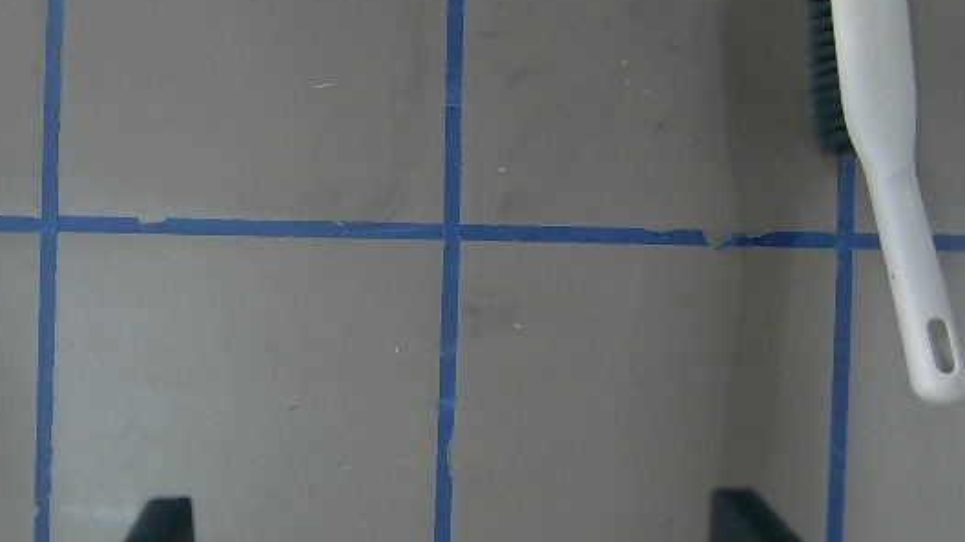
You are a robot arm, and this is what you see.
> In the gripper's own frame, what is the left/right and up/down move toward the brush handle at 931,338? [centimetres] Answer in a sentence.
To center the brush handle at 931,338 on the tool axis, the gripper moves 26.2 centimetres right and 3.6 centimetres down.
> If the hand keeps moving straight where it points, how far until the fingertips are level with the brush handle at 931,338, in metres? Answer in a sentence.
The axial distance from the jaws to the brush handle at 931,338 is 0.268 metres.
